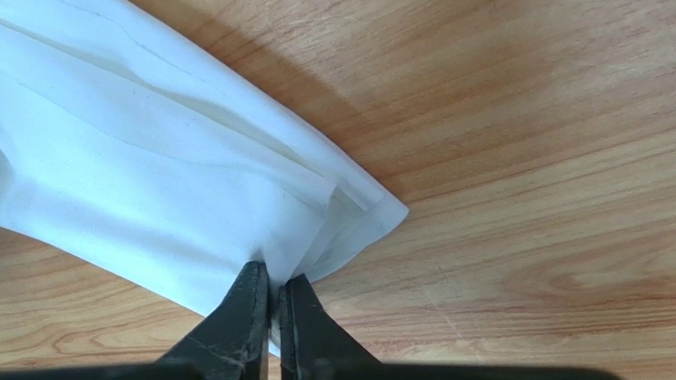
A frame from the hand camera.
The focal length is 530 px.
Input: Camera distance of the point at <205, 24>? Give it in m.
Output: The z-distance from the camera to the point at <205, 24> is 0.116 metres.
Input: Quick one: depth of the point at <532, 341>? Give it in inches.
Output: The distance from the camera to the point at <532, 341> is 5.6 inches.
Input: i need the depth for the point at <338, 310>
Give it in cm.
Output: Seen from the camera, the point at <338, 310> lies at a depth of 15.3 centimetres.
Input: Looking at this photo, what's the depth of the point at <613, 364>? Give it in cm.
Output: The z-distance from the camera to the point at <613, 364> is 14.0 centimetres.
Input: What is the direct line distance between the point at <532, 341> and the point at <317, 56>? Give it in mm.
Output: The direct distance between the point at <532, 341> and the point at <317, 56> works out to 92 millimetres.
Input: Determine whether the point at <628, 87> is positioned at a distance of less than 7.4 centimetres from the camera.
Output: No
